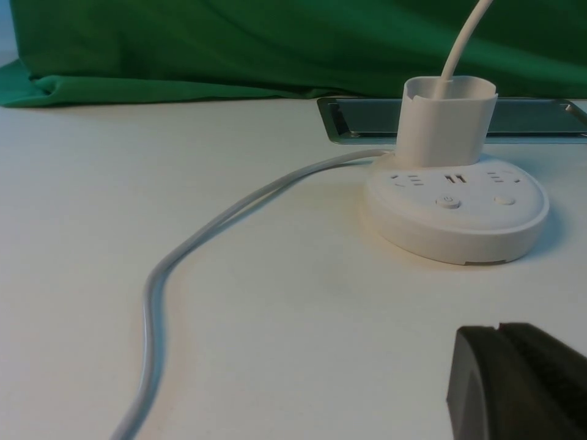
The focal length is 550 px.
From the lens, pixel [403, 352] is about 30.7cm away.
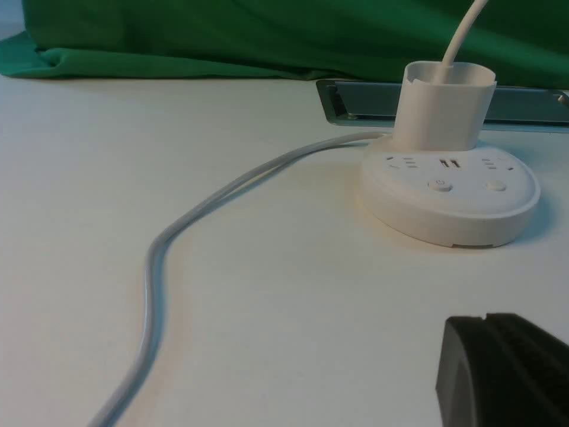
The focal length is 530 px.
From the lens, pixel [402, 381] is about 27.8cm away.
